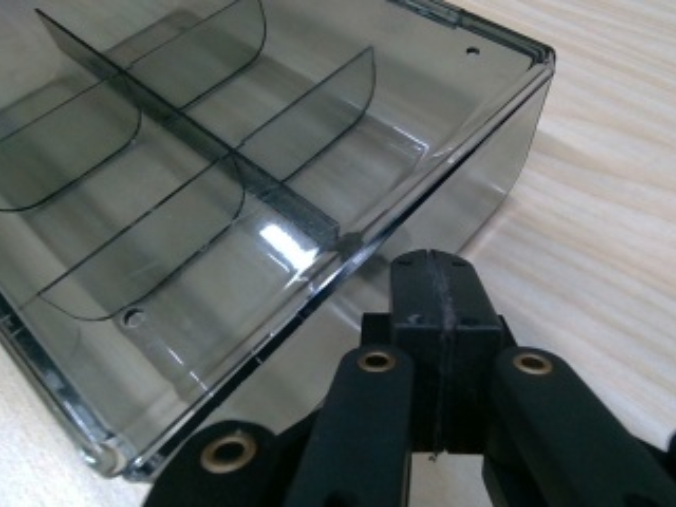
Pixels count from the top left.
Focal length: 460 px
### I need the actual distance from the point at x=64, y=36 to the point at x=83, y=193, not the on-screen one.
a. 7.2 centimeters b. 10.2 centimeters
b

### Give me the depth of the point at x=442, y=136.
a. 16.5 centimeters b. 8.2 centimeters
a

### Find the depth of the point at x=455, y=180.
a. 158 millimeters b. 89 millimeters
b

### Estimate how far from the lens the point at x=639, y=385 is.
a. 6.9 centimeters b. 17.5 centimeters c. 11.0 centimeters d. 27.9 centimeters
c

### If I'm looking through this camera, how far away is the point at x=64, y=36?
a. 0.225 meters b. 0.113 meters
a

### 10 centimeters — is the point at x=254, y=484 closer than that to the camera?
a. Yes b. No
a

